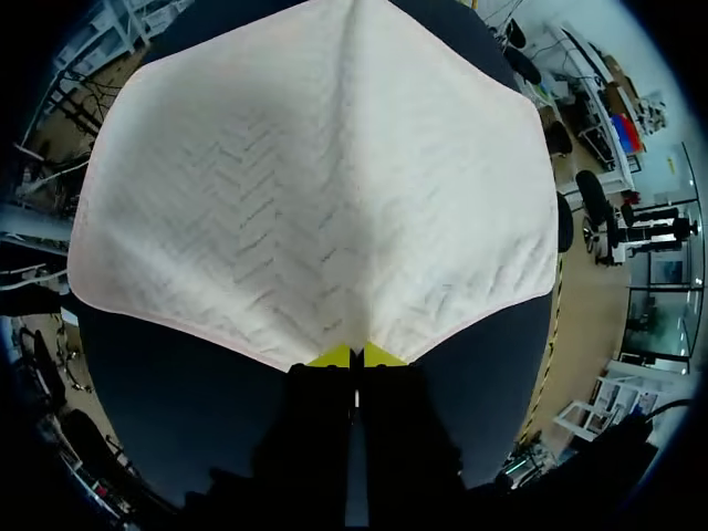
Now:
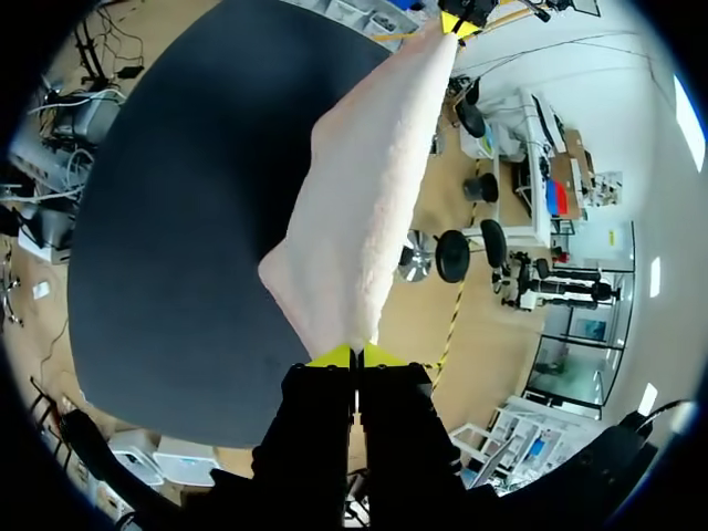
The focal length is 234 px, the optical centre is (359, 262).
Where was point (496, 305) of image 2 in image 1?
[591, 266]
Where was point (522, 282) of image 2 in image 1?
[611, 234]
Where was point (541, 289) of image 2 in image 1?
[629, 238]
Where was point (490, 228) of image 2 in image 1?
[586, 180]
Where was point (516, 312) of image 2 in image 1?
[608, 269]
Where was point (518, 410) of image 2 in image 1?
[618, 377]
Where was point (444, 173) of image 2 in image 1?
hidden
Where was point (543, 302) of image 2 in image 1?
[633, 252]
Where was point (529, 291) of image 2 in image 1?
[619, 243]
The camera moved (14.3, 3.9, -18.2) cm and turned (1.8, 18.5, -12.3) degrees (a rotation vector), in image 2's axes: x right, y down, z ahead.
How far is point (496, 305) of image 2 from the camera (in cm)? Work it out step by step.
In image 1: (591, 266)
Lens distortion: too large to triangulate
Depth ≈ 225.5 cm
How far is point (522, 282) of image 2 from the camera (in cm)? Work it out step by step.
In image 1: (611, 234)
Lens distortion: too large to triangulate
Depth ≈ 195.7 cm
